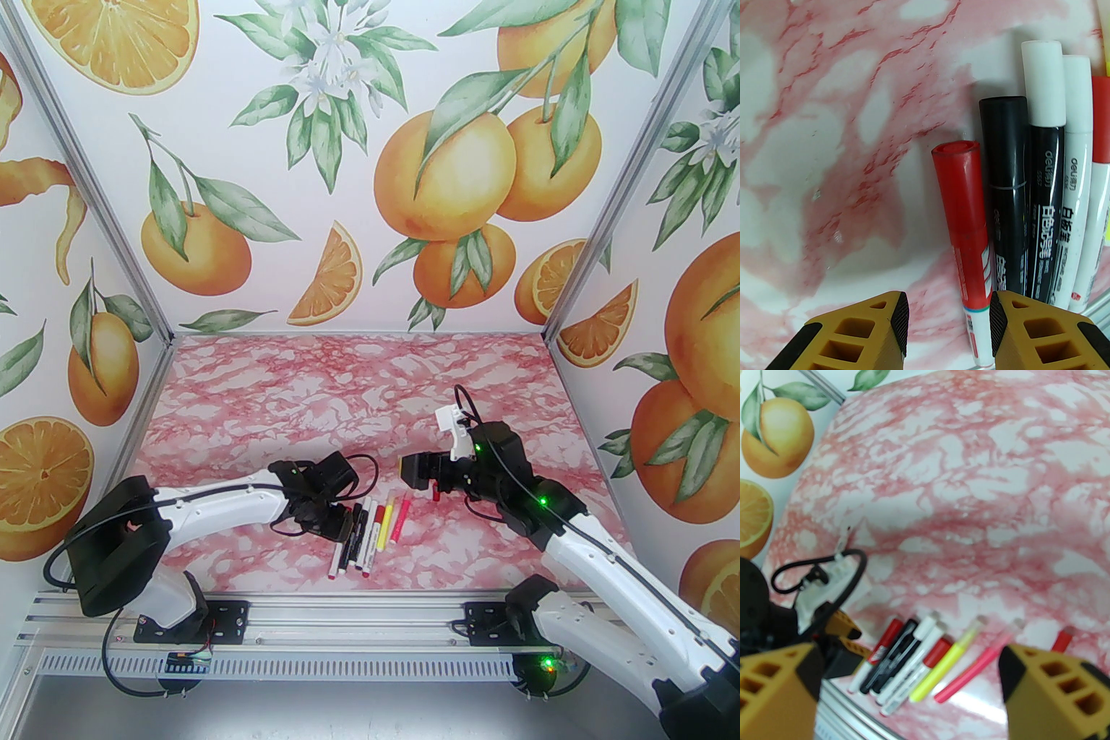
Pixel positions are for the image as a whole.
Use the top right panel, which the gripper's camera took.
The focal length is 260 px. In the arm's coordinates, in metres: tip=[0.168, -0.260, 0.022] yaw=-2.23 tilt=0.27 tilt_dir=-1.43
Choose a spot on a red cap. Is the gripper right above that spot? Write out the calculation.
Red cap: at (1105, 119)
Going straight down, the gripper lands at: (925, 264)
Error right in the picture ≈ 0.074 m
Error up in the picture ≈ 0.065 m
Picture right, in the arm's axes = (cos(yaw), sin(yaw)) = (cos(-2.23), sin(-2.23)) = (-0.612, -0.790)
Picture up, in the arm's axes = (-sin(yaw), cos(yaw)) = (0.790, -0.612)
Move = error right × picture right + error up × picture up = 0.074 × (-0.612, -0.790) + 0.065 × (0.790, -0.612) = (0.006, -0.098) m
Goal = tip + move = (0.168, -0.260) + (0.006, -0.098) = (0.174, -0.358) m
Length of the move = √(0.006² + (-0.098)²) = 0.098 m
Lined up (within 0.02 m)? 0.098 ≥ 0.02, so no
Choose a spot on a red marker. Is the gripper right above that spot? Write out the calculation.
Red marker: at (962, 221)
Going straight down, the gripper lands at: (925, 264)
Error right in the picture ≈ 0.011 m
Error up in the picture ≈ 0.026 m
Picture right, in the arm's axes = (cos(yaw), sin(yaw)) = (cos(-2.23), sin(-2.23)) = (-0.612, -0.790)
Picture up, in the arm's axes = (-sin(yaw), cos(yaw)) = (0.790, -0.612)
Move = error right × picture right + error up × picture up = 0.011 × (-0.612, -0.790) + 0.026 × (0.790, -0.612) = (0.014, -0.025) m
Goal = tip + move = (0.168, -0.260) + (0.014, -0.025) = (0.182, -0.285) m
Length of the move = √(0.014² + (-0.025)²) = 0.029 m
Lined up (within 0.02 m)? 0.029 ≥ 0.02, so no
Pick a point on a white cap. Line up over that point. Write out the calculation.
White cap: at (1043, 86)
Going straight down, the gripper lands at: (925, 264)
Error right in the picture ≈ 0.039 m
Error up in the picture ≈ 0.075 m
Picture right, in the arm's axes = (cos(yaw), sin(yaw)) = (cos(-2.23), sin(-2.23)) = (-0.612, -0.790)
Picture up, in the arm's axes = (-sin(yaw), cos(yaw)) = (0.790, -0.612)
Move = error right × picture right + error up × picture up = 0.039 × (-0.612, -0.790) + 0.075 × (0.790, -0.612) = (0.035, -0.077) m
Goal = tip + move = (0.168, -0.260) + (0.035, -0.077) = (0.203, -0.337) m
Length of the move = √(0.035² + (-0.077)²) = 0.085 m
Lined up to begin with (within 0.02 m)? 0.085 ≥ 0.02, so no
